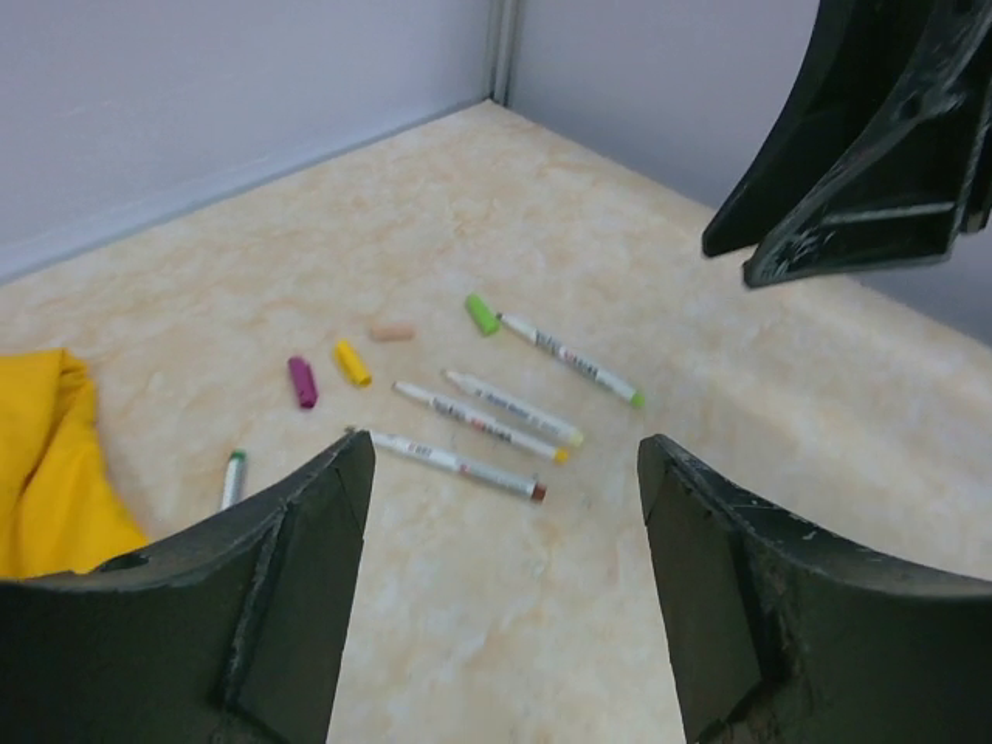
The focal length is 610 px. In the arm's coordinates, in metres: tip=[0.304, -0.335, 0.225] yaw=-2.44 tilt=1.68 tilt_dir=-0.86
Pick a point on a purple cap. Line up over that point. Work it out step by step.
Purple cap: at (301, 372)
Where the gripper would land: (472, 719)
Offset right in the picture ~ -0.129 m
Offset up in the picture ~ 0.203 m
Picture right, in the arm's axes = (cos(yaw), sin(yaw)) = (cos(-2.44), sin(-2.44)) = (-0.764, -0.645)
Picture up, in the arm's axes = (-sin(yaw), cos(yaw)) = (0.645, -0.764)
Move = offset right * picture right + offset up * picture up = -0.129 * (-0.764, -0.645) + 0.203 * (0.645, -0.764) = (0.229, -0.072) m
Goal = tip + move = (0.304, -0.335) + (0.229, -0.072) = (0.533, -0.407) m
Distance to move = sqrt(0.229**2 + (-0.072)**2) = 0.240 m
Lined up already (within 0.02 m)? 0.240 >= 0.02, so no
